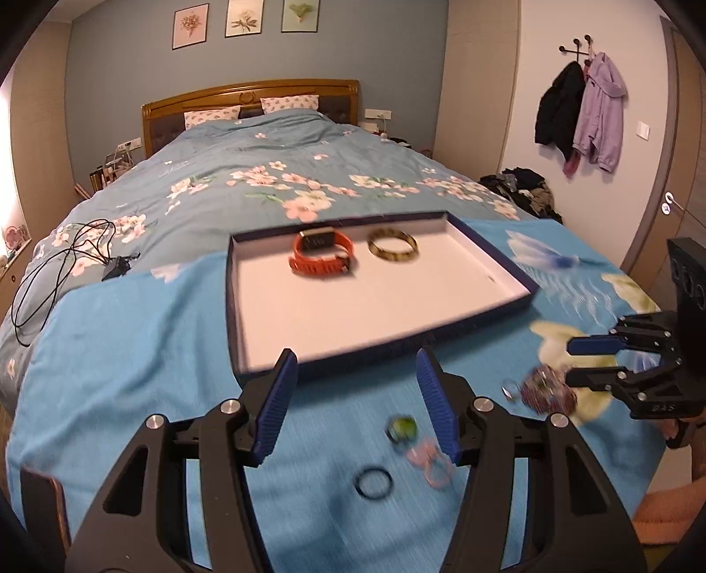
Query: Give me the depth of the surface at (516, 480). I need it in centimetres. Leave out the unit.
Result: 12.3
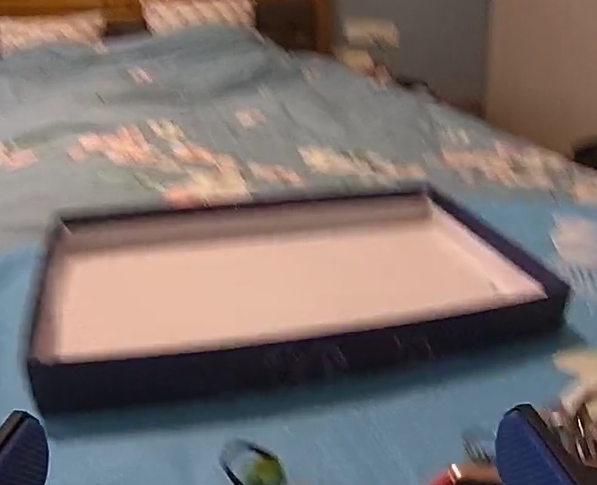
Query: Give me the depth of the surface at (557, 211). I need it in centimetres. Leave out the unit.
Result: 50.3
